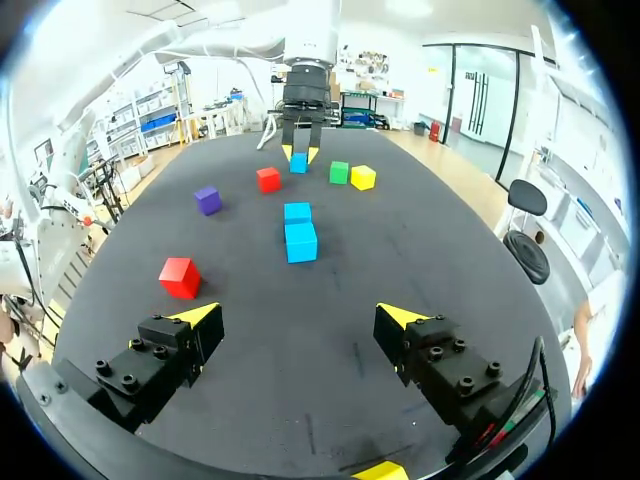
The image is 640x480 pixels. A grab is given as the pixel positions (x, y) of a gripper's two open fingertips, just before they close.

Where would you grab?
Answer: [[277, 250], [324, 245]]

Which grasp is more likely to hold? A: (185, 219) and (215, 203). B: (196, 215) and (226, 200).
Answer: B

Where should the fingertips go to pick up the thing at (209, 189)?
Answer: [[187, 217], [230, 194]]

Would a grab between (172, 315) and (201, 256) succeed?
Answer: Yes

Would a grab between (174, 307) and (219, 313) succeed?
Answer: No

